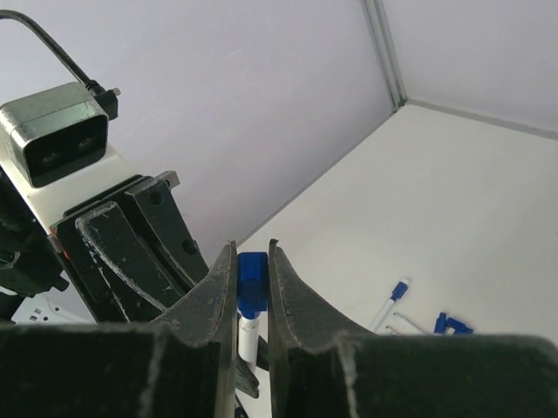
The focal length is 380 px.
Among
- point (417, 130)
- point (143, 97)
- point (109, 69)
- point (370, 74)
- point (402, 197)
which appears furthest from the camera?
point (370, 74)

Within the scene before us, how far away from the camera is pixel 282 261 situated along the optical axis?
123 mm

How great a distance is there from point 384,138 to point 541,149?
30.5cm

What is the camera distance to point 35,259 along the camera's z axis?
0.918ft

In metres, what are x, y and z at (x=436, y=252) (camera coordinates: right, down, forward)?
(0.258, 0.073, 0.633)

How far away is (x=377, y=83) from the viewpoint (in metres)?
0.95

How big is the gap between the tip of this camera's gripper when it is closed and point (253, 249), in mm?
681

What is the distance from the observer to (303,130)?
89.5cm

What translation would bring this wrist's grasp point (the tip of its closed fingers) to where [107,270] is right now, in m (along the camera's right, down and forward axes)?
(-0.080, 0.015, 0.043)

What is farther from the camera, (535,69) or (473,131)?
(473,131)

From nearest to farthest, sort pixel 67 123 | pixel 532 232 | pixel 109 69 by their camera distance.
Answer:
pixel 67 123
pixel 532 232
pixel 109 69

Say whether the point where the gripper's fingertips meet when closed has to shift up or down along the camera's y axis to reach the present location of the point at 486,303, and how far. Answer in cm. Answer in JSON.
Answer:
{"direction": "down", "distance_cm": 11.7}

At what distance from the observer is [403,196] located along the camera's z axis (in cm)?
74.7

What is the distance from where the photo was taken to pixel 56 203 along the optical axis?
187 mm

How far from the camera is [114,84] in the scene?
64.2 centimetres

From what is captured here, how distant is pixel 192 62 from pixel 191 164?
0.20 m

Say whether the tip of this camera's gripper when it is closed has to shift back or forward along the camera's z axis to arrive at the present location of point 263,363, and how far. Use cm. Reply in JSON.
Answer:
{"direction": "forward", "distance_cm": 4.0}

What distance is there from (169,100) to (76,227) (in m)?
0.58

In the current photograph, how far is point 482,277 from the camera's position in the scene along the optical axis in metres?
0.57

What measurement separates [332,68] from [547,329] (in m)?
0.64

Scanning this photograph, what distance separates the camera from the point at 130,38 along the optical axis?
0.62 metres

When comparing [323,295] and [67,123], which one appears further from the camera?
[323,295]

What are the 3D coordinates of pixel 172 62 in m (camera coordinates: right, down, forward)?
(-0.197, -0.270, 0.678)

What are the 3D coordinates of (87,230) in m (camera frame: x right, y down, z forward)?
(-0.093, 0.010, 0.177)

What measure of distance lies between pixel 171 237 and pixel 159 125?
0.57 m

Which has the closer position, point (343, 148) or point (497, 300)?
point (497, 300)
